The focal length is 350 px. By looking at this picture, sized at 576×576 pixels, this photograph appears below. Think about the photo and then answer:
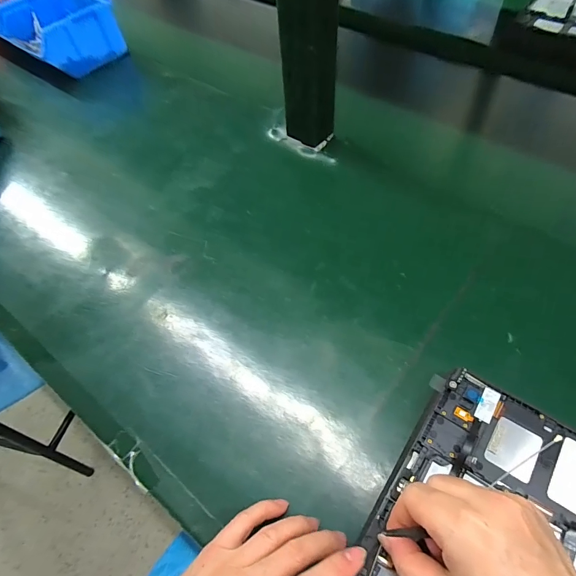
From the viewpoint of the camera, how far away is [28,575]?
2.789ft

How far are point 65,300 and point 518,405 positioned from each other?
0.384 metres

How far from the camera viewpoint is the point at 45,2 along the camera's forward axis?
59.4 centimetres

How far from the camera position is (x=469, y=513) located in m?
0.133

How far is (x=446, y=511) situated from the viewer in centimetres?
13.9

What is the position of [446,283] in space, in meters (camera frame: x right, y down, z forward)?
(0.143, -0.003, 0.305)

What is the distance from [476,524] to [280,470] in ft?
0.452

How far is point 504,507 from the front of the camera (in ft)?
0.442

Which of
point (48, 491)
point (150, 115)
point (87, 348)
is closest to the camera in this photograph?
point (87, 348)

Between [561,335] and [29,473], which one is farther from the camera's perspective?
[29,473]

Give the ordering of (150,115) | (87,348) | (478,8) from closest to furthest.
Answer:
1. (87,348)
2. (150,115)
3. (478,8)

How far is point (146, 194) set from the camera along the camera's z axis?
41.8 centimetres

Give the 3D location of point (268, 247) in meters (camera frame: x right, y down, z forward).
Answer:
(-0.017, -0.038, 0.361)

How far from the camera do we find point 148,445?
0.253 meters

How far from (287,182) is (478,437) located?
0.317 meters

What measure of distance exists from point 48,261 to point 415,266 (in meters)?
0.355

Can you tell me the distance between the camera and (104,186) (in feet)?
1.393

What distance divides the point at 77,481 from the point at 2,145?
852mm

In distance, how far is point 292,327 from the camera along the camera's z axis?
0.299 metres

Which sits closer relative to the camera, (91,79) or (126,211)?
(126,211)

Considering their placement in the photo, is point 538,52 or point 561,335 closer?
point 561,335

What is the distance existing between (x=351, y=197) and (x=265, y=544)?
0.323 meters

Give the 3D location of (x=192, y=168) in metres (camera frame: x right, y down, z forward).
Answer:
(-0.108, -0.136, 0.434)
